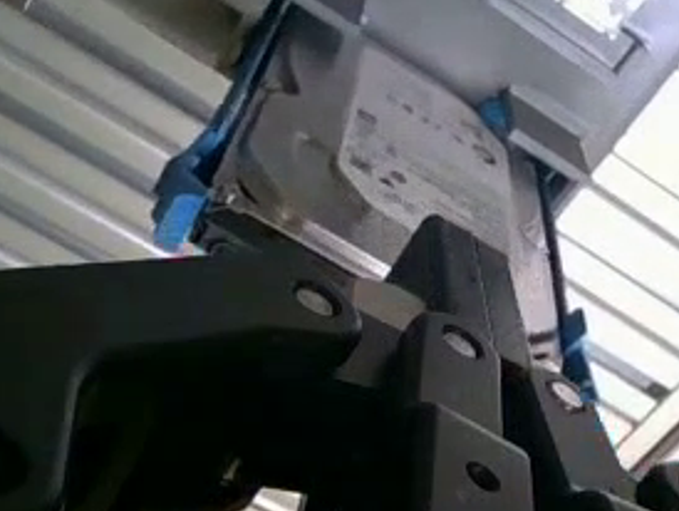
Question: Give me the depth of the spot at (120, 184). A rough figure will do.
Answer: Around 0.39 m.

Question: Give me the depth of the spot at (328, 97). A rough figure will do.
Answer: Around 0.29 m.

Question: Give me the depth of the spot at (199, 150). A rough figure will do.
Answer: Around 0.23 m.

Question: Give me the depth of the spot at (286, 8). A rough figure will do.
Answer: Around 0.31 m.

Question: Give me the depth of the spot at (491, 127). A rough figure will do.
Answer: Around 0.34 m.

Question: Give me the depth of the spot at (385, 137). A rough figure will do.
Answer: Around 0.29 m.

